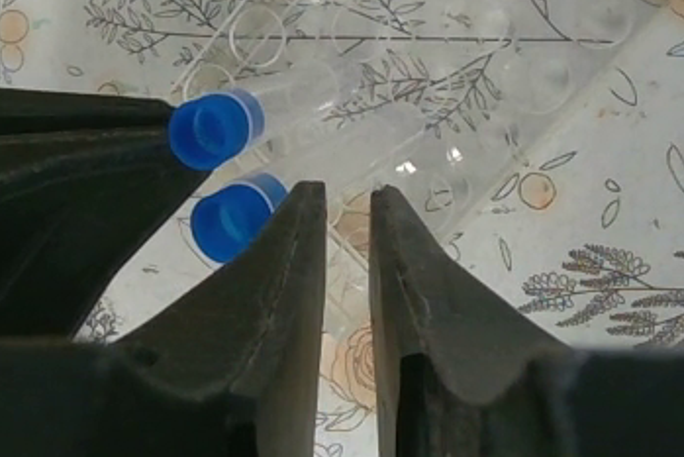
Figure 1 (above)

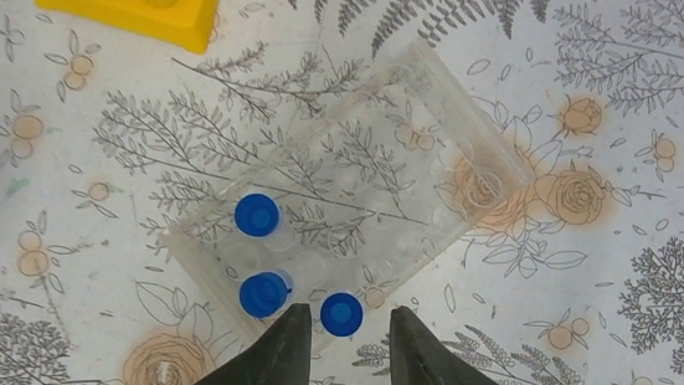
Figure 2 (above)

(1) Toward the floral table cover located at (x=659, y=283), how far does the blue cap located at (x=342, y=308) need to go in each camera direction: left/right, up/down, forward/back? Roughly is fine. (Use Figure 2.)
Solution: right: 6 inches; up: 0 inches; forward: 4 inches
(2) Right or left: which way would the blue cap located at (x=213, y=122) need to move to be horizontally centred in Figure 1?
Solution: right
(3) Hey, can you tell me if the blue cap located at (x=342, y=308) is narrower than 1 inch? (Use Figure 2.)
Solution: yes
